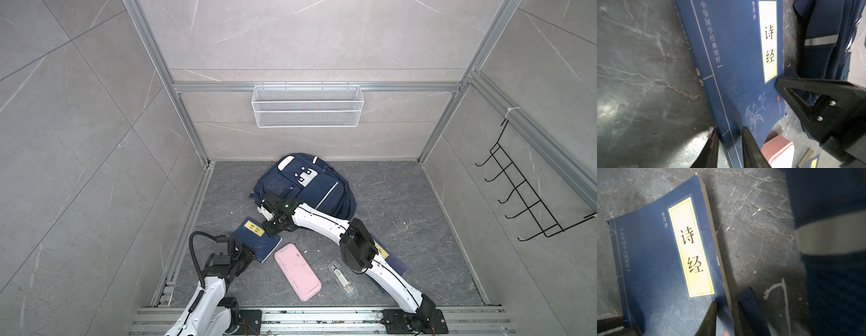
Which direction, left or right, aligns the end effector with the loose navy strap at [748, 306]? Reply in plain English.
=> From what I can see, right.
